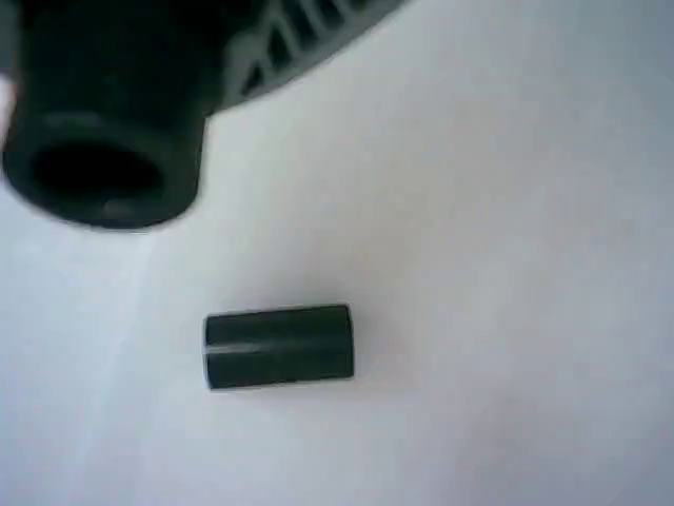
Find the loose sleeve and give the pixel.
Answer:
[279, 345]

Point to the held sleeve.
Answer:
[99,158]

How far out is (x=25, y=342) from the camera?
9.49 inches
